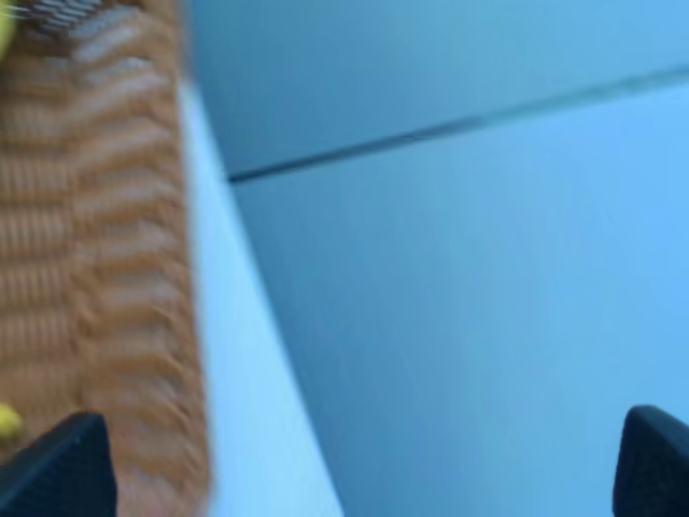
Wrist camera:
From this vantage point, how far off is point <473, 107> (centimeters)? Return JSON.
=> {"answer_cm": 51.5}
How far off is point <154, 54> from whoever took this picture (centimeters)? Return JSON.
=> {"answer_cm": 34.3}
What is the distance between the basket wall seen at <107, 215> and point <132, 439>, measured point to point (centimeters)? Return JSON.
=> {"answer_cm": 11.7}
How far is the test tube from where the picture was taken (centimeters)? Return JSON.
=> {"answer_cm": null}
